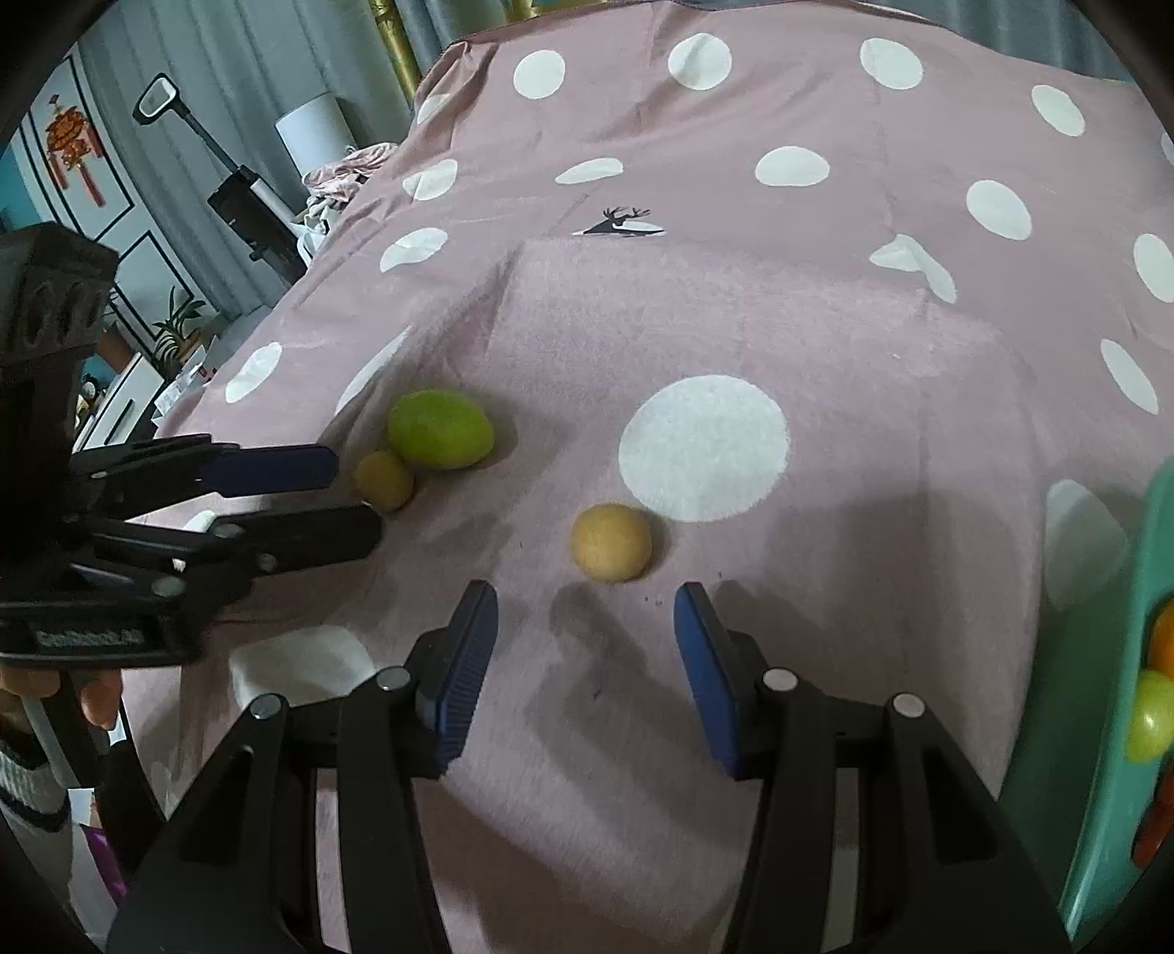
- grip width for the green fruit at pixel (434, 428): 3.3 centimetres
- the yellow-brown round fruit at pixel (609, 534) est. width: 2.6 centimetres
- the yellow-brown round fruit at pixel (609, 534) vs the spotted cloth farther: the spotted cloth
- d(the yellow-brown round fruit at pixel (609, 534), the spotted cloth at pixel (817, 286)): 15.2 centimetres
